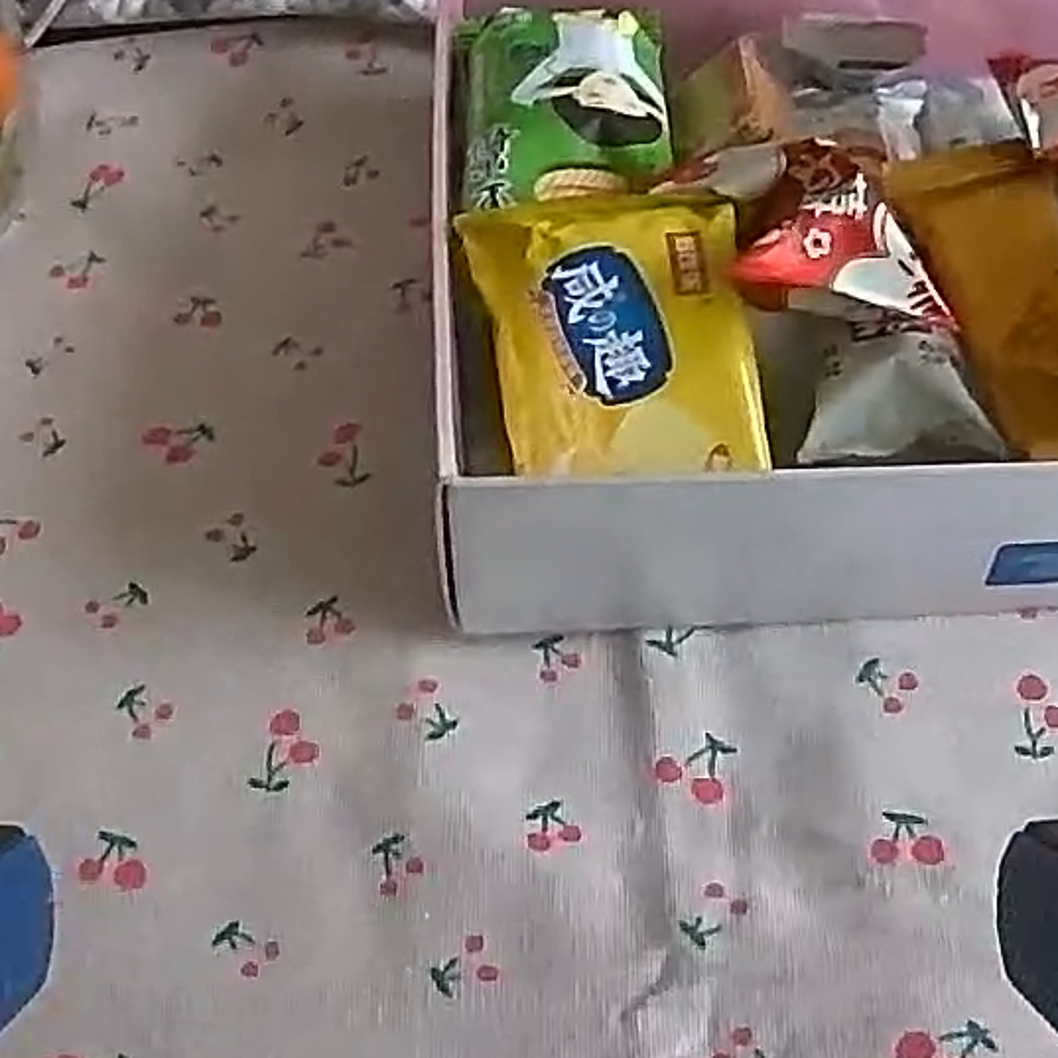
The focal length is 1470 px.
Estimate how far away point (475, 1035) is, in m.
0.238
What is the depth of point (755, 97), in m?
0.350
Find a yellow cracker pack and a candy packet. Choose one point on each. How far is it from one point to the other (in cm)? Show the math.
Yellow cracker pack: at (617, 316), depth ~ 29.4 cm
Candy packet: at (562, 93), depth ~ 33.9 cm
Offset in the image plane ~ 6.0 cm
Depth offset = 33.9 - 29.4 = 4.5 cm
Distance = sqrt(offset in the image plane**2 + depth offset**2) = sqrt(6.0**2 + 4.5**2) = 7.5 cm
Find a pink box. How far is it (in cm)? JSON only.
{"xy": [946, 536], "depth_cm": 27.0}
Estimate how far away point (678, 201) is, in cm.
30.5
